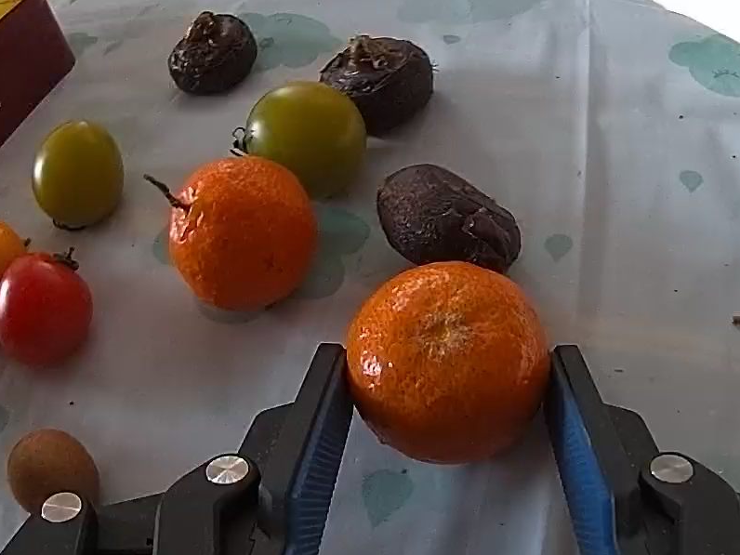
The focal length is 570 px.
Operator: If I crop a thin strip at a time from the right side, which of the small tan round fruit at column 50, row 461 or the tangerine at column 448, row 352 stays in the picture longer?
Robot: the small tan round fruit
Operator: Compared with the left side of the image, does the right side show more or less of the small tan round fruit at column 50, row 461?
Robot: less
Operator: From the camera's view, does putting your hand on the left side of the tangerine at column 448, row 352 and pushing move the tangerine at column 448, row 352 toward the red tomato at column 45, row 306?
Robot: no
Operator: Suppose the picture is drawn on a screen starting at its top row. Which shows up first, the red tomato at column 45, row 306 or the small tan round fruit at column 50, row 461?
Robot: the red tomato
